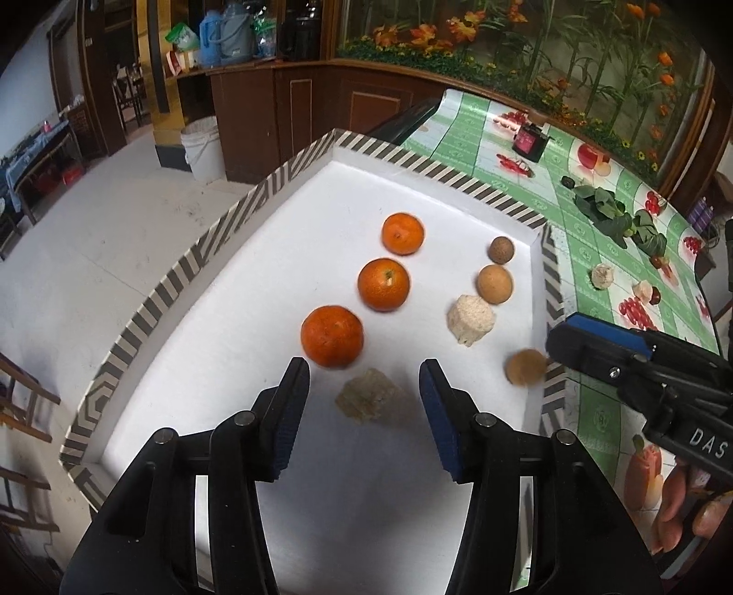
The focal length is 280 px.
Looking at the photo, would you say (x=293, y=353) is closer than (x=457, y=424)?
No

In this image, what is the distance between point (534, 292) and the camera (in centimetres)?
20.3

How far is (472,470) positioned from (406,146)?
1.192ft

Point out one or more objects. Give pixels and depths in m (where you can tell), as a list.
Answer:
- small brown fruit (501, 250): 0.207 m
- dark red box (529, 141): 0.370 m
- blurred beige chunk (366, 396)
- blurred round brown fruit (527, 366): 0.149 m

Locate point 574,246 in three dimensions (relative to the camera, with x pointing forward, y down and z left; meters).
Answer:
(0.263, -0.064, -0.251)

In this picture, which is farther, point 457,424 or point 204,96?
point 204,96

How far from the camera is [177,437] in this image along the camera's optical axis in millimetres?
65

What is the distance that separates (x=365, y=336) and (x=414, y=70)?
1242mm

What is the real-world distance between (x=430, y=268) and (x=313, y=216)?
0.323 ft

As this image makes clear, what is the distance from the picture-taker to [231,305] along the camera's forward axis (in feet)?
0.522

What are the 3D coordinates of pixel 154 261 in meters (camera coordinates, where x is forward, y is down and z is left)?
(1.103, -0.189, 1.030)

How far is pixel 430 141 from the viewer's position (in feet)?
1.179

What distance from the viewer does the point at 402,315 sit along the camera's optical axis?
17.7cm

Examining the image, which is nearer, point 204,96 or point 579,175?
point 579,175

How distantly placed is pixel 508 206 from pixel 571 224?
0.510ft

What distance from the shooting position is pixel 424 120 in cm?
41.2

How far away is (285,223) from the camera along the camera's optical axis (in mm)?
203

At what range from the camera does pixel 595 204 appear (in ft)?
1.024
